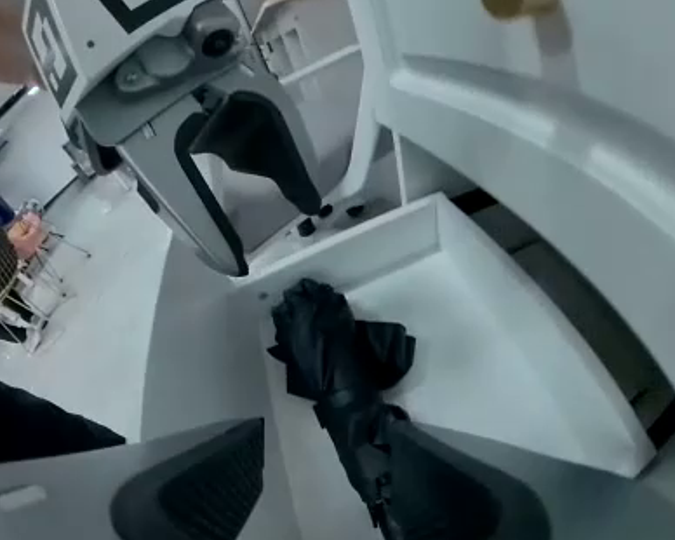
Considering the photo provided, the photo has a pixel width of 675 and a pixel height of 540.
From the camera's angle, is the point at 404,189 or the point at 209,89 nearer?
the point at 209,89

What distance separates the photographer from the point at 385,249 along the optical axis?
33.9cm

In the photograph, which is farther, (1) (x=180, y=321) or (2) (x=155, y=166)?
(1) (x=180, y=321)

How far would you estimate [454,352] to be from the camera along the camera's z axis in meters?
0.276

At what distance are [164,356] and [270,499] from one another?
0.579 feet

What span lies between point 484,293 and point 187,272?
1.090 feet

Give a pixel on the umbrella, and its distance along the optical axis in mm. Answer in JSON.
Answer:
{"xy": [329, 356], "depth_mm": 245}

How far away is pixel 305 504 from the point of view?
0.704 feet

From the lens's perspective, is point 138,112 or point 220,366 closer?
point 138,112

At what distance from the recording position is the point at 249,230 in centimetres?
42.2

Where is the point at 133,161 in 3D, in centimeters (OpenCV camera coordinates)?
(-9.5, -5.4, 10.2)

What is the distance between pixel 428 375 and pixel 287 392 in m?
0.160

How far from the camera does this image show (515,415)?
21.7 cm

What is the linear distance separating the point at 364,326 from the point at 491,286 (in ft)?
0.501

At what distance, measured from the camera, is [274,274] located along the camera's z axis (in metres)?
0.318

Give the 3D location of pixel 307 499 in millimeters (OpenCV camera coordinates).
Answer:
(-31, 242, 218)

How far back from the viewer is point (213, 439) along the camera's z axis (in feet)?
0.212

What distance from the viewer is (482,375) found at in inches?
9.91
